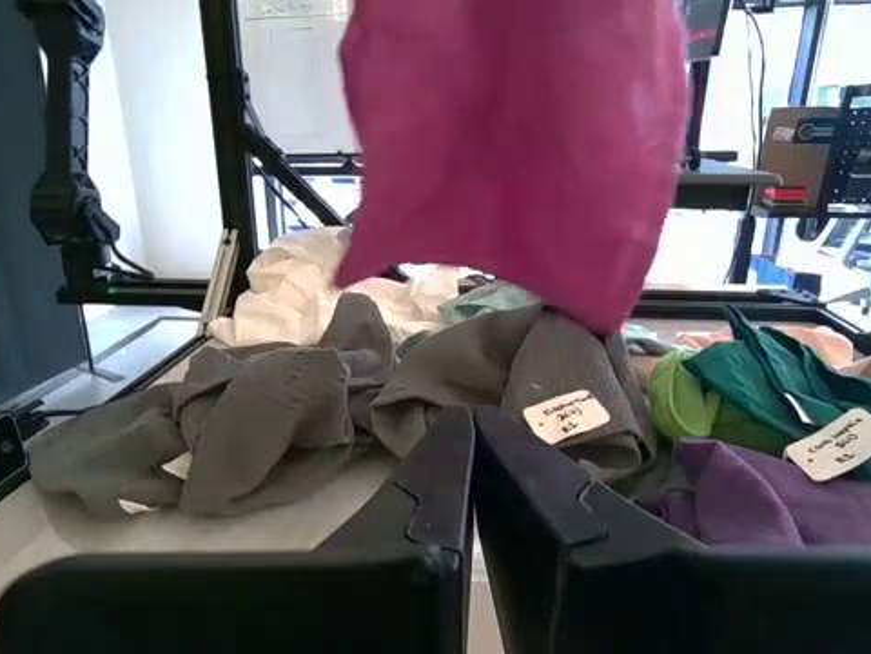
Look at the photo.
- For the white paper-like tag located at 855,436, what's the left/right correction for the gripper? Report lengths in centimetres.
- Right: 24.1 cm.
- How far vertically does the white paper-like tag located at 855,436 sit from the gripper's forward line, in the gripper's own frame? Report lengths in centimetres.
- Down: 12.1 cm.
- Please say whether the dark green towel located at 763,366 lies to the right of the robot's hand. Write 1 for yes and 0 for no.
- 1
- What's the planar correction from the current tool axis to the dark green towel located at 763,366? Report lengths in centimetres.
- Right: 23.6 cm / down: 11.7 cm.
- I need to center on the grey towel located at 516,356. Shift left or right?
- Right.
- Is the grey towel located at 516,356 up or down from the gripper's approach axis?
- Down.
